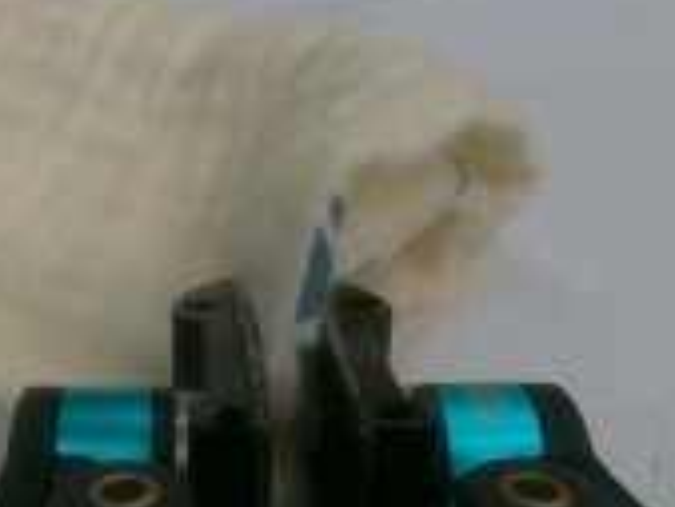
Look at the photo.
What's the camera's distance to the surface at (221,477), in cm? 7.3cm
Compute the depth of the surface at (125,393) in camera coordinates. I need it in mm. 78mm
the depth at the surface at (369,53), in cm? 13.0cm
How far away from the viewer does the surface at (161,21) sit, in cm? 15.5cm
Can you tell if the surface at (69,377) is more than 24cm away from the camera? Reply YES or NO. NO
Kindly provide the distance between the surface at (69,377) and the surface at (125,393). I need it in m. 0.033m
